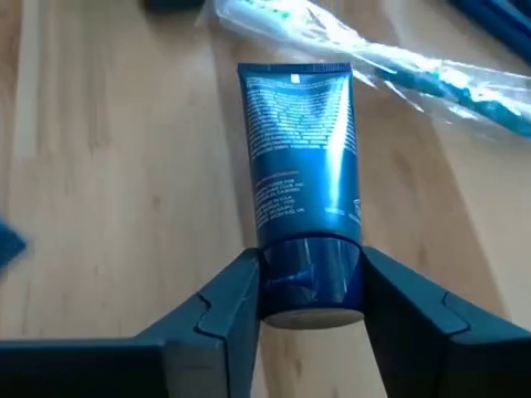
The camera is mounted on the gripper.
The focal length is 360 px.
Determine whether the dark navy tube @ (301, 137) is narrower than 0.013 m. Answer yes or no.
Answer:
No.
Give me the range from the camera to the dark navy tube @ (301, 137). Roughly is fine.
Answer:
11 cm.
